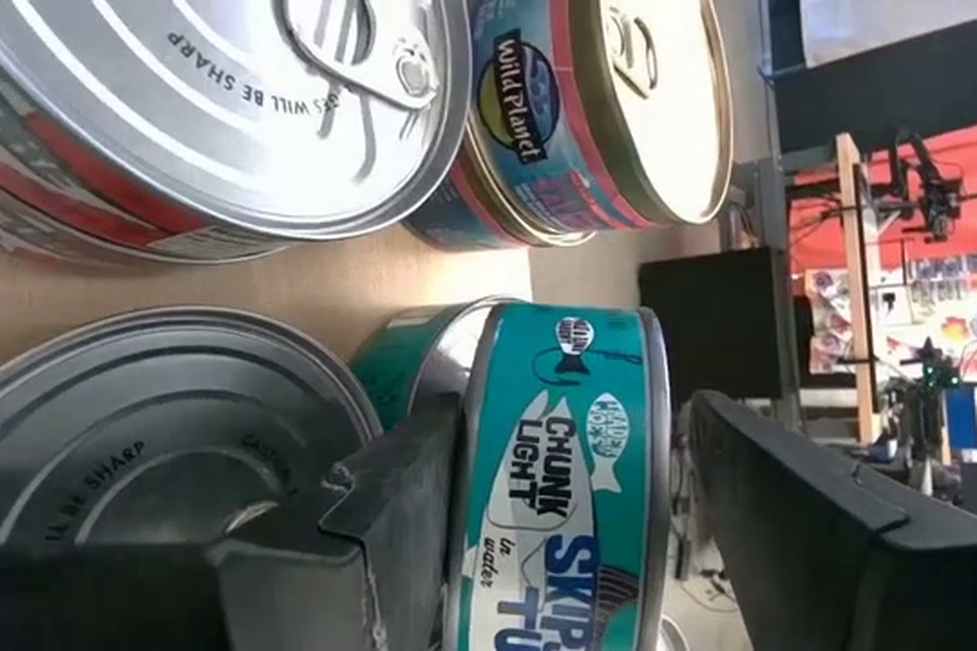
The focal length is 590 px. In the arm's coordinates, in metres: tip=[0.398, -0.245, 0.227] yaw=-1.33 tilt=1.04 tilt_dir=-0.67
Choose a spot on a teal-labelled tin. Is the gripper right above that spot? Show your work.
Teal-labelled tin: at (556, 525)
Going straight down, the gripper lands at: (402, 424)
Error right in the picture ≈ -0.016 m (as if seen from straight overhead; perspective puts the point's pixel right of the landing spot)
Error up in the picture ≈ -0.017 m
Picture right, in the arm's axes = (cos(yaw), sin(yaw)) = (cos(-1.33), sin(-1.33)) = (0.238, -0.971)
Picture up, in the arm's axes = (-sin(yaw), cos(yaw)) = (0.971, 0.238)
Move = error right × picture right + error up × picture up = -0.016 × (0.238, -0.971) + (-0.017) × (0.971, 0.238) = (-0.020, 0.011) m
New position = tip + move = (0.398, -0.245) + (-0.020, 0.011) = (0.378, -0.234) m
Length of the move = √((-0.020)² + 0.011²) = 0.023 m
Lined up (within 0.02 m)? 0.023 ≥ 0.02, so no
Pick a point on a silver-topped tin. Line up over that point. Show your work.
Silver-topped tin: at (140, 451)
Going straight down, the gripper lands at: (402, 424)
Error right in the picture ≈ -0.055 m
Error up in the picture ≈ -0.006 m
Picture right, in the arm's axes = (cos(yaw), sin(yaw)) = (cos(-1.33), sin(-1.33)) = (0.238, -0.971)
Picture up, in the arm's axes = (-sin(yaw), cos(yaw)) = (0.971, 0.238)
Move = error right × picture right + error up × picture up = -0.055 × (0.238, -0.971) + (-0.006) × (0.971, 0.238) = (-0.019, 0.052) m
New position = tip + move = (0.398, -0.245) + (-0.019, 0.052) = (0.379, -0.193) m
Length of the move = √((-0.019)² + 0.052²) = 0.055 m
Lined up already (within 0.02 m)? 0.055 ≥ 0.02, so no
